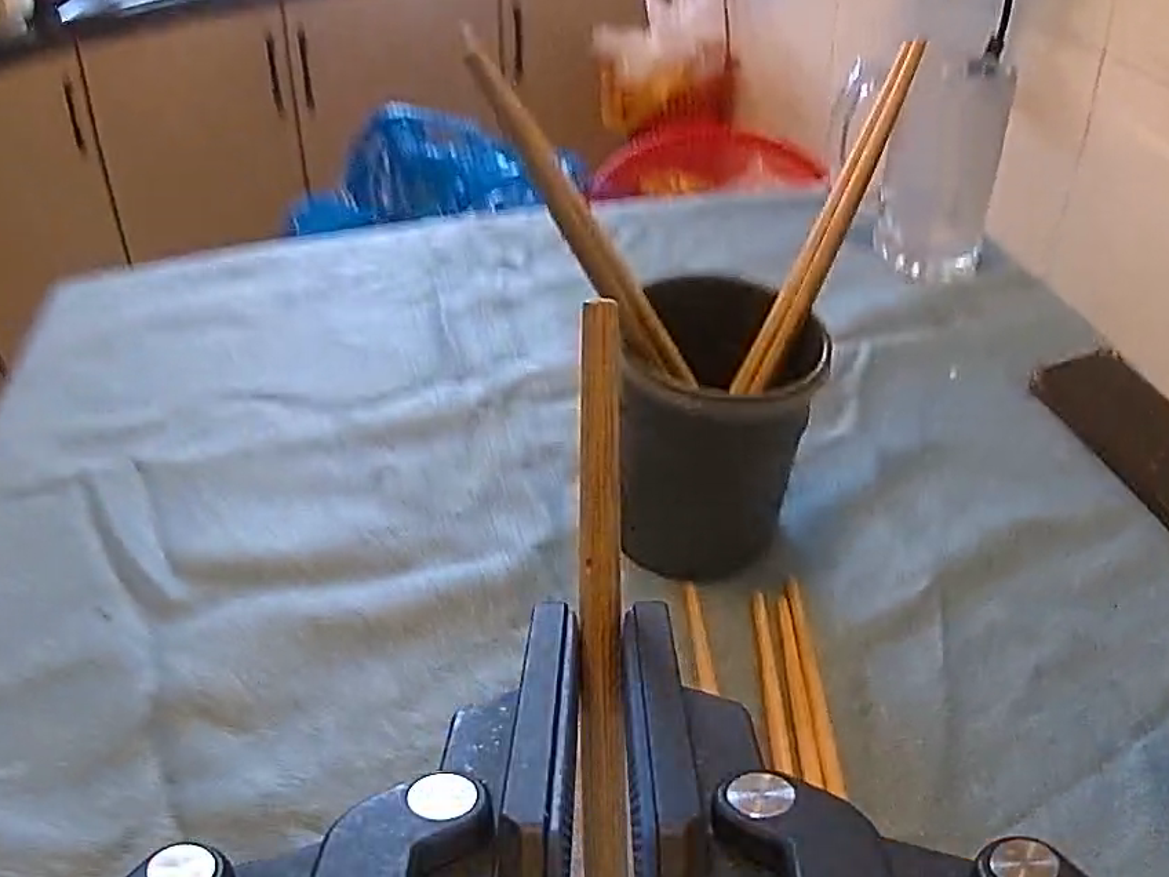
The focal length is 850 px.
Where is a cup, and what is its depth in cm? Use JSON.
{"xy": [712, 457], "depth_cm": 30.5}
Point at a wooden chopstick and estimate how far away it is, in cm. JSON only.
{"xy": [643, 320], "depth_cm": 31.5}
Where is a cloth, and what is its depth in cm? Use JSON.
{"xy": [259, 520], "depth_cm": 36.6}
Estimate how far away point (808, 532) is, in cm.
37.0
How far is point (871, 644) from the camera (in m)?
0.321
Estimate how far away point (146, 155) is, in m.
1.295
